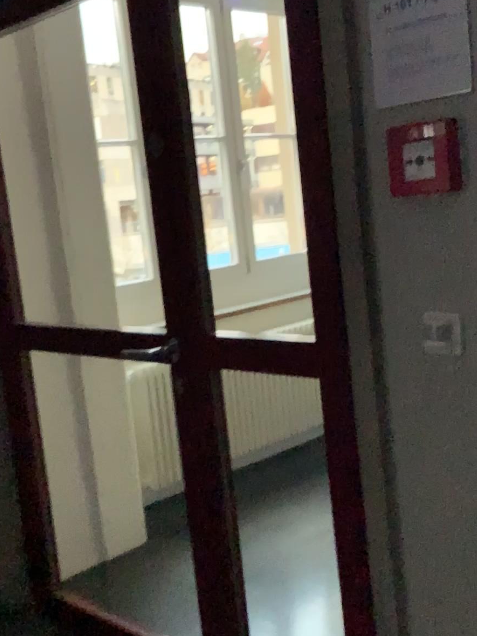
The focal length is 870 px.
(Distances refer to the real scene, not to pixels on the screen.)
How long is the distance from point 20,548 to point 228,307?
5.99 feet

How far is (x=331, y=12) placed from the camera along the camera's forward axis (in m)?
1.79

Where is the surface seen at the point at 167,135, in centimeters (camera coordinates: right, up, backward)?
(-19, 48, -229)

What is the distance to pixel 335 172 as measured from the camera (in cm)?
183

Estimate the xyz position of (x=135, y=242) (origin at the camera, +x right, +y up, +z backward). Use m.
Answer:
(-0.54, 0.40, -4.58)

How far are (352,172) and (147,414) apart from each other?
2423 mm

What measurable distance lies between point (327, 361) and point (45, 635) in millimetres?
1744

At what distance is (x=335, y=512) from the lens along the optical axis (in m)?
1.94

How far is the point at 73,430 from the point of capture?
356 cm

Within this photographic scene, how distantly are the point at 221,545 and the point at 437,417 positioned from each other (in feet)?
2.72

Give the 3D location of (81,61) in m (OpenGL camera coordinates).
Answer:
(-0.66, 1.08, -3.68)

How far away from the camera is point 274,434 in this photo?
467 cm

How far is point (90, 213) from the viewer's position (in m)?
3.61

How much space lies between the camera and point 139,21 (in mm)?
2284

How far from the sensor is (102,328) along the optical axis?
3701mm

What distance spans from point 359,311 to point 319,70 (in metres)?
0.53

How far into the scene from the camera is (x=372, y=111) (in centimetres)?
175
